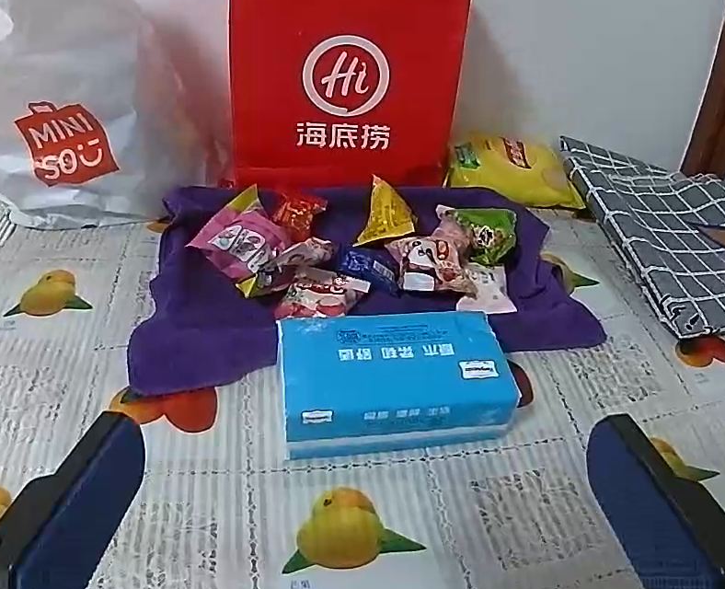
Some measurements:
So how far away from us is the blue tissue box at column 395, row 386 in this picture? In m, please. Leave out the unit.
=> 0.359
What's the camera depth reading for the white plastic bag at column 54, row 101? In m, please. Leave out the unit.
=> 0.442
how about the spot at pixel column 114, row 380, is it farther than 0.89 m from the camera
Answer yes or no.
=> no
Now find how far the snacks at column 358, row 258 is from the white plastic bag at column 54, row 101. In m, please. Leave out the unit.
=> 0.320
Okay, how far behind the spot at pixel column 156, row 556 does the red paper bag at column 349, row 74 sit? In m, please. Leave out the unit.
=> 0.217
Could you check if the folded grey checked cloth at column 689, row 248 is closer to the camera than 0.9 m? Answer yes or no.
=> yes
